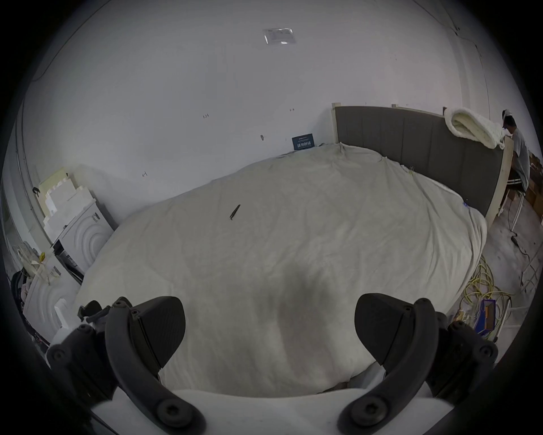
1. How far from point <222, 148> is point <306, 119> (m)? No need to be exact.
0.67
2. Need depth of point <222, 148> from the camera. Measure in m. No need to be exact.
1.07
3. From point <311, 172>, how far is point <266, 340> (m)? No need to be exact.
0.73
